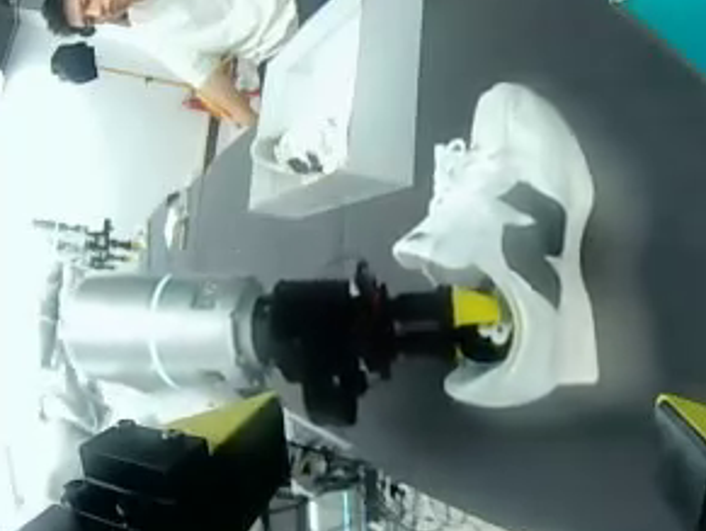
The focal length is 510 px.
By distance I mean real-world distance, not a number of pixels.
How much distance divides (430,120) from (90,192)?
4.75 meters

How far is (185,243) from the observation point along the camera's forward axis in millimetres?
2045

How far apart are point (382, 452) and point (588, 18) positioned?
1.945ft

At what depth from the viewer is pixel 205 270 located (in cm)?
167.3

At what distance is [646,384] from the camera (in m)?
0.35

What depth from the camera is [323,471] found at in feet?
7.43

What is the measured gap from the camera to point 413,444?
2.020 ft

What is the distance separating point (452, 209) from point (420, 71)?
331 mm

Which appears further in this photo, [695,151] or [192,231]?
[192,231]

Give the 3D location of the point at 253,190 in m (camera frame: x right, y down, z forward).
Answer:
(-0.183, -0.131, 0.913)

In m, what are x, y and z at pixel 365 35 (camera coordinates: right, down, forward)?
(0.005, -0.285, 0.598)

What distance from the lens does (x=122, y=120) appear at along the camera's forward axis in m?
4.66

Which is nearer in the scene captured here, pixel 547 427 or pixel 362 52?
pixel 547 427

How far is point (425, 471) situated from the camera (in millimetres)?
595

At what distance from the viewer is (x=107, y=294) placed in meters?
0.42

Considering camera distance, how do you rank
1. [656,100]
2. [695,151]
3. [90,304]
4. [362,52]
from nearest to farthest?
[695,151]
[656,100]
[90,304]
[362,52]

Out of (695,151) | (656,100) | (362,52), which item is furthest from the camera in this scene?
(362,52)

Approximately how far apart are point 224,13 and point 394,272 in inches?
44.36

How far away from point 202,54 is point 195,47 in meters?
0.04

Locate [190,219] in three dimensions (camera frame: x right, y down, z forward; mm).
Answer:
(-661, -171, 1994)

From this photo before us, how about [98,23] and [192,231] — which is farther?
[192,231]

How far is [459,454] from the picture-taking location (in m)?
0.54

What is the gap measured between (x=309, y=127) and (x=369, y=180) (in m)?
0.18
